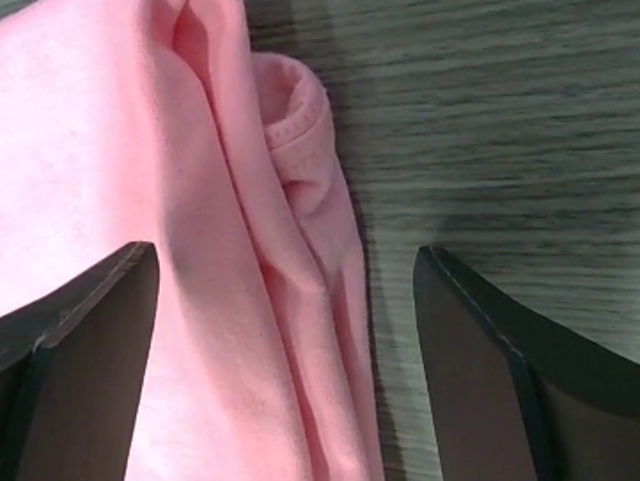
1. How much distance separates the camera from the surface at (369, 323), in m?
0.166
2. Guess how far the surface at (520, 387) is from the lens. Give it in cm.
8.4
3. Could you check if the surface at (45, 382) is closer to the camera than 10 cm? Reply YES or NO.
YES
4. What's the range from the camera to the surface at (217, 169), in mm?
141
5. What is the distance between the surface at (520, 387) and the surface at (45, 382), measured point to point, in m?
0.057
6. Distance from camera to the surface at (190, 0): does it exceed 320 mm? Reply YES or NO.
NO
